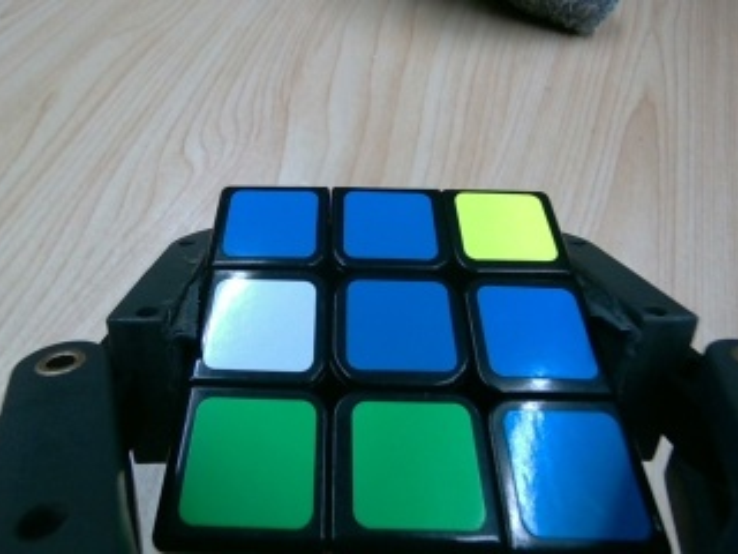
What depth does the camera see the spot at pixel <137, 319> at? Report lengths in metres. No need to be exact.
The depth is 0.07 metres.
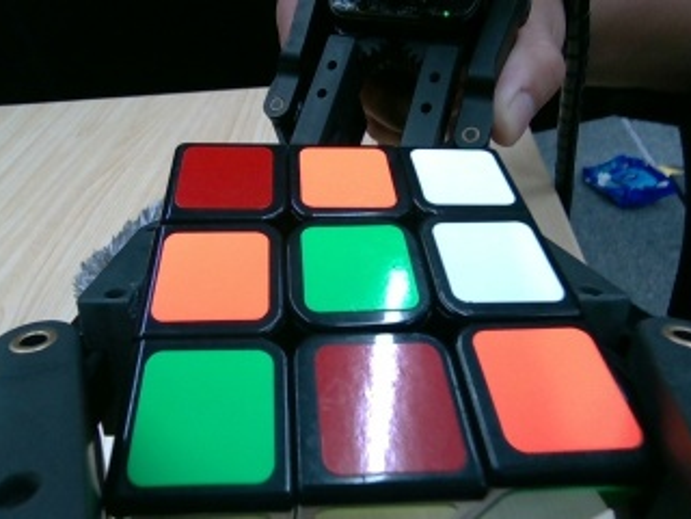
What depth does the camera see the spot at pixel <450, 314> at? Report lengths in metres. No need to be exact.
The depth is 0.08 metres.
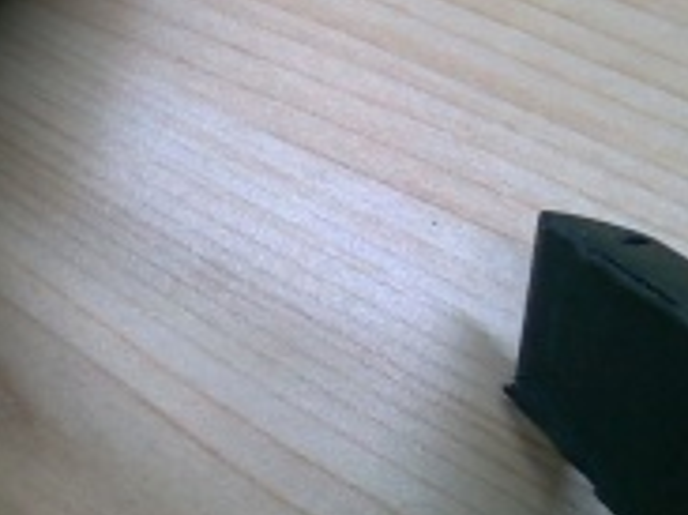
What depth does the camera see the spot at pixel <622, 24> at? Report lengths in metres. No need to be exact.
The depth is 0.15 metres.
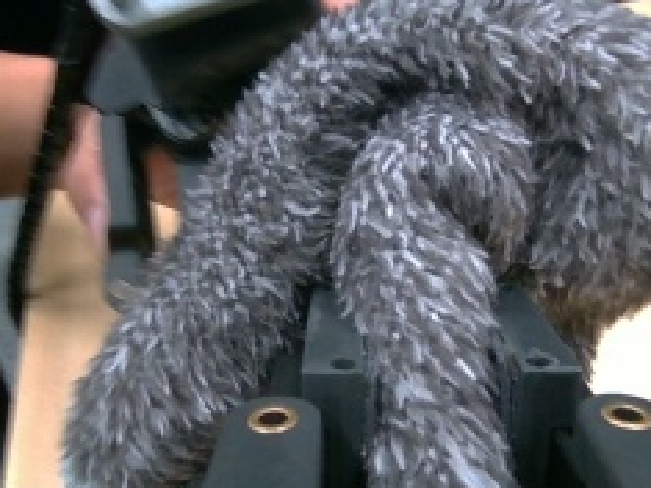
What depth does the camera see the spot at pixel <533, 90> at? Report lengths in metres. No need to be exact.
The depth is 0.08 metres.
